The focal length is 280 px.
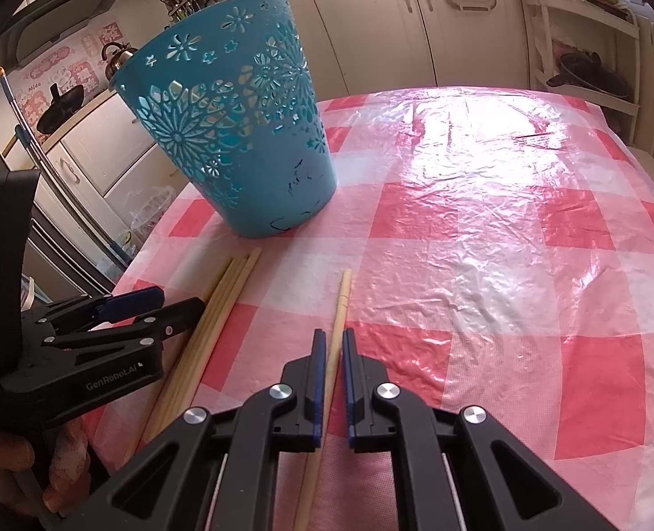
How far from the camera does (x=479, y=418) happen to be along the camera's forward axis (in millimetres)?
59

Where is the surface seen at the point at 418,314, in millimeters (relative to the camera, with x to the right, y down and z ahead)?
(44, 24, 127)

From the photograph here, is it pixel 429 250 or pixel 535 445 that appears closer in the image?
pixel 535 445

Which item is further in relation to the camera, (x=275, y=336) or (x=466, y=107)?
(x=466, y=107)

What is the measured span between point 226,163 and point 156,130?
51 mm

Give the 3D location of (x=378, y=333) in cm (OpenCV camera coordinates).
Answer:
(2.5, 3.3, 12.8)

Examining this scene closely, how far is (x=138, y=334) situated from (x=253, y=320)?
6.9 centimetres

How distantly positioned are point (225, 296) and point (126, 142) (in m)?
1.189

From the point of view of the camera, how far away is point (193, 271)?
0.209 metres

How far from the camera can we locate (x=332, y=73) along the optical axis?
3.075 ft

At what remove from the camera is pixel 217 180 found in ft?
0.519

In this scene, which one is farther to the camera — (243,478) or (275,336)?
(275,336)

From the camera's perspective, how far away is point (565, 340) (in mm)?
87

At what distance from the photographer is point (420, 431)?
59mm

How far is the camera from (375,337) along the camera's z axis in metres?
0.127

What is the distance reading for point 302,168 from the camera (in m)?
0.173

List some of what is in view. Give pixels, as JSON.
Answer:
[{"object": "shelf rack", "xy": [596, 61]}]

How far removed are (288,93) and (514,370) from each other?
18.4 cm
